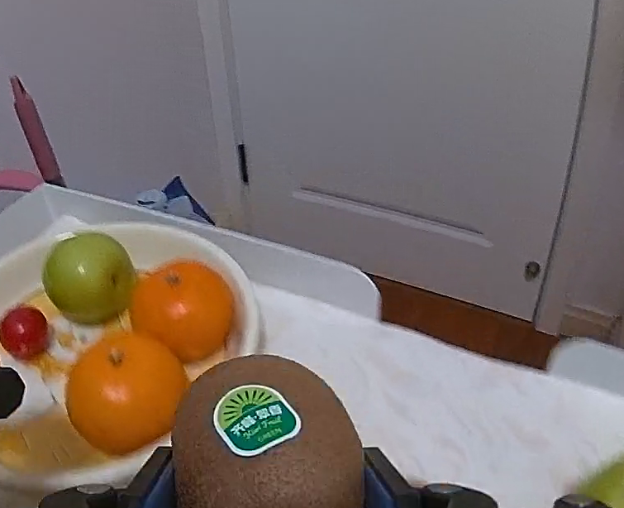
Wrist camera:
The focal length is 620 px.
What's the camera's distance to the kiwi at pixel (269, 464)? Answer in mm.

around 117 millimetres

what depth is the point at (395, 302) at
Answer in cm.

around 147.5 centimetres

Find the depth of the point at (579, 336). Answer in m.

around 1.334 metres

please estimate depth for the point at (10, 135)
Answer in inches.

around 36.3 inches

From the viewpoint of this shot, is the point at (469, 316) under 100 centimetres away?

nope

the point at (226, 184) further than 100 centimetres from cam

yep

